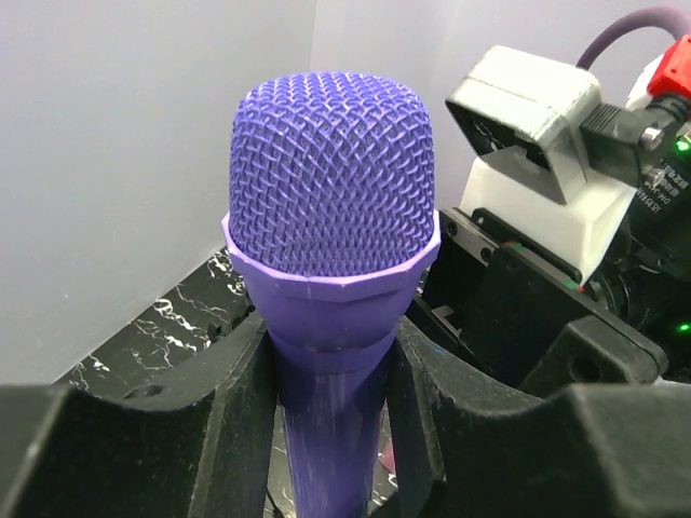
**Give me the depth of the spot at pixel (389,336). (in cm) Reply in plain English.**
Close to 10.6 centimetres.

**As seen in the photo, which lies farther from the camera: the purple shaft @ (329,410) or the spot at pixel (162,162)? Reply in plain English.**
The spot at pixel (162,162) is deeper.

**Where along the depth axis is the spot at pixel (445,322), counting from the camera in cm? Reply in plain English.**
The spot at pixel (445,322) sits about 18.9 centimetres away.

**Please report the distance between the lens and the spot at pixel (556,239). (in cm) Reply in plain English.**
The depth is 14.7 centimetres.

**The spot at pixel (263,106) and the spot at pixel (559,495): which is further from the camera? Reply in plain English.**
The spot at pixel (263,106) is more distant.

